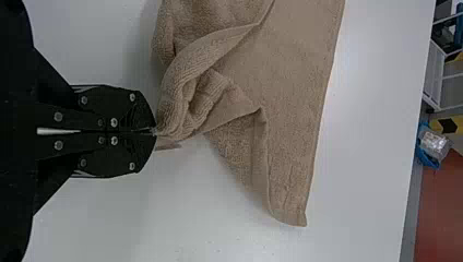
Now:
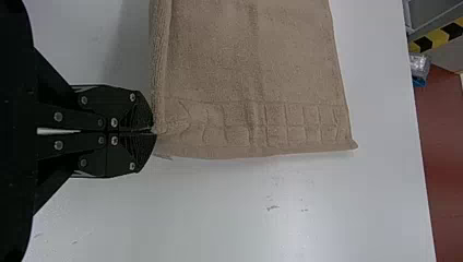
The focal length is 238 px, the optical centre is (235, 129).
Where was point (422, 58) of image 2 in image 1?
[442, 139]
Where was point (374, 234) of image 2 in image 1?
out of view
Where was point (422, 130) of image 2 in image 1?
[423, 214]
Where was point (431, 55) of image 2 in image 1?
[453, 139]
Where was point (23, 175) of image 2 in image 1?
on the gripper
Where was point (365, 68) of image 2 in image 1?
[356, 141]
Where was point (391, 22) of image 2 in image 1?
[405, 97]
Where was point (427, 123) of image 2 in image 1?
[431, 209]
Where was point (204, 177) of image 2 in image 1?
[76, 227]
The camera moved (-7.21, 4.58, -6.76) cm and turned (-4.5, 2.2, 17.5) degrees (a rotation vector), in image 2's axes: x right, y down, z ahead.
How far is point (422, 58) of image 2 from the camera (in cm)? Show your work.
In image 1: (442, 139)
Lens distortion: small
Without the rotation = (442, 139) rotated by (4.5, -2.2, -17.5) degrees = (419, 61)
Disparity in x = 419 − 422 = -3 px, too small to triangulate
Depth by eye ≈ 181.1 cm
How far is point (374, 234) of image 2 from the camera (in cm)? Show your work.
In image 1: out of view, so can't triangulate
Depth by eye ≈ 34.1 cm
